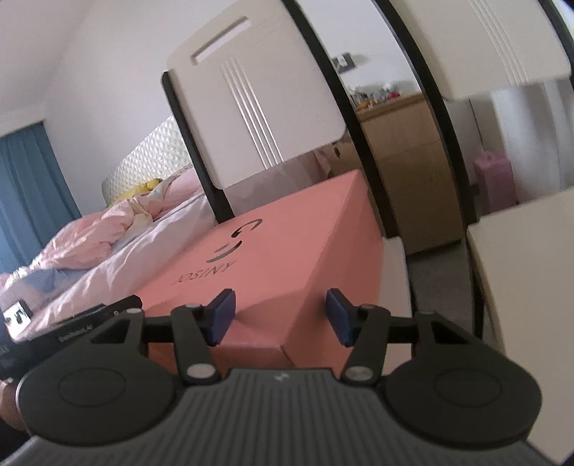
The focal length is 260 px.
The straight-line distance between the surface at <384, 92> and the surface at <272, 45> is 32.3 inches.
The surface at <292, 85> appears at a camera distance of 15.2 inches.
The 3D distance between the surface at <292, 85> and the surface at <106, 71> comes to 79.2 inches.
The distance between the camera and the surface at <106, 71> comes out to 57.9 inches.
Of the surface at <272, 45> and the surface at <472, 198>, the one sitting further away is the surface at <272, 45>.
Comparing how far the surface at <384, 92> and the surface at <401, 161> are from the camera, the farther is the surface at <384, 92>.
